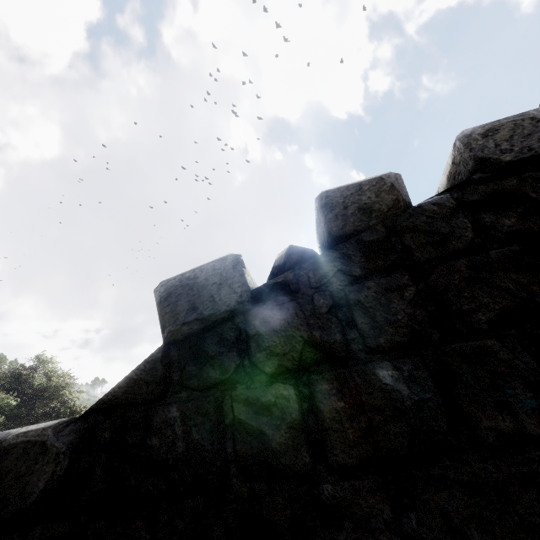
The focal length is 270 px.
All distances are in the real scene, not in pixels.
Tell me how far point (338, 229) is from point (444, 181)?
1201mm

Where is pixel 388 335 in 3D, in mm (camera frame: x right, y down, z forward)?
(660, 364, 1503)

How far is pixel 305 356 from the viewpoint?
1.55 m

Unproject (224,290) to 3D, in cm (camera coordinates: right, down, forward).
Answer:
(-31, 14, 184)

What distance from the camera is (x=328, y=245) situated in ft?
6.38

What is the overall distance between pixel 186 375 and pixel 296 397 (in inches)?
27.0

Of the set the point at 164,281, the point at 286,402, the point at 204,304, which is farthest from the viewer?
the point at 164,281

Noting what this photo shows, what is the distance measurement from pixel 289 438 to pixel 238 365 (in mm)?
473

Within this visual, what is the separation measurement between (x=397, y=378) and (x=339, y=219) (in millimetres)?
1075

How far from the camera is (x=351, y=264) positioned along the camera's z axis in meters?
1.76

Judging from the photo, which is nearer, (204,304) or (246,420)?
(246,420)

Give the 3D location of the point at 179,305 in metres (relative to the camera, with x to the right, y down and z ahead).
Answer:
(-0.62, 0.25, 1.85)

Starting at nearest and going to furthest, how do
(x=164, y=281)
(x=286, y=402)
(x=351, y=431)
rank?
(x=351, y=431)
(x=286, y=402)
(x=164, y=281)

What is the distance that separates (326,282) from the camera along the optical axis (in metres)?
1.74

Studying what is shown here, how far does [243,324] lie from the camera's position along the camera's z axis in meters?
1.74

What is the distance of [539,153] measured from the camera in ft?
5.90

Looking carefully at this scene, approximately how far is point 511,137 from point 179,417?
2861 mm

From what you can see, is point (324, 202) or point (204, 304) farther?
point (324, 202)

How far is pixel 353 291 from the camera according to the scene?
1.67 metres

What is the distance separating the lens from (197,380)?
1632 millimetres

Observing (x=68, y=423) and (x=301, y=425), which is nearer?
(x=301, y=425)

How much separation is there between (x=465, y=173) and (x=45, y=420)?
30819 mm

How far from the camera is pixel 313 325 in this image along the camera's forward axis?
5.34 feet
